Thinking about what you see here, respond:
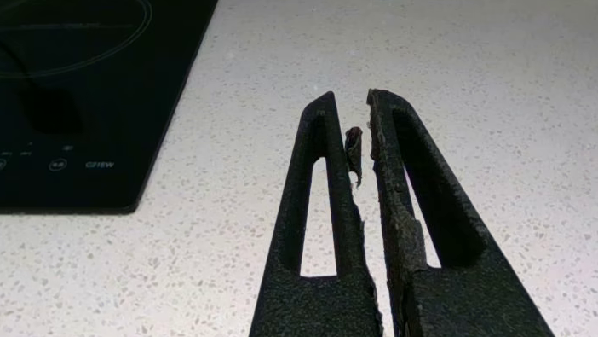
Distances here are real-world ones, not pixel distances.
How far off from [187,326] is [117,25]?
1.155 ft

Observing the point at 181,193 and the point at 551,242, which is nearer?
the point at 551,242

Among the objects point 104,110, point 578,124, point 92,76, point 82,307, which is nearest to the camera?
point 82,307

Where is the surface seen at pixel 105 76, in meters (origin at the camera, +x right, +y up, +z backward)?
(-0.168, 0.080, -0.479)

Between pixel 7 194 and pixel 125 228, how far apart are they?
9.0 cm

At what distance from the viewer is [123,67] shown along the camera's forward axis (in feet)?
1.60

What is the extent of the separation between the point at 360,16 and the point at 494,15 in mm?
132

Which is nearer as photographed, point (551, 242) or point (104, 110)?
point (551, 242)

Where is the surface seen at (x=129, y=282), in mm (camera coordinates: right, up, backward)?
(-97, -65, -326)

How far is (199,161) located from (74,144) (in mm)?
96

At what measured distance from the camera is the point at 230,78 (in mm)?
472

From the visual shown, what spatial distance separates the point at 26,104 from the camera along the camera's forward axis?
45.3 cm

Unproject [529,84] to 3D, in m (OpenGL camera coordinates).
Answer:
(0.190, 0.069, -0.444)

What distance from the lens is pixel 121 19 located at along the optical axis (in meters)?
0.55

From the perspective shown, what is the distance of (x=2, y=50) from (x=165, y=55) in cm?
16.1

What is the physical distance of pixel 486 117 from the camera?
0.41m

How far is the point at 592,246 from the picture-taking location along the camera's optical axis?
0.32 metres

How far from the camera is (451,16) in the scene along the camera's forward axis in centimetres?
53.3

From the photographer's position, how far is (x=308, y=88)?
0.45m

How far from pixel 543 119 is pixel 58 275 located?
0.35 metres

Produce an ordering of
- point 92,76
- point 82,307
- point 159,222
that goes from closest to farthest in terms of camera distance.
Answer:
1. point 82,307
2. point 159,222
3. point 92,76

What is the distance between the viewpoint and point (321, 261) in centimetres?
30.9
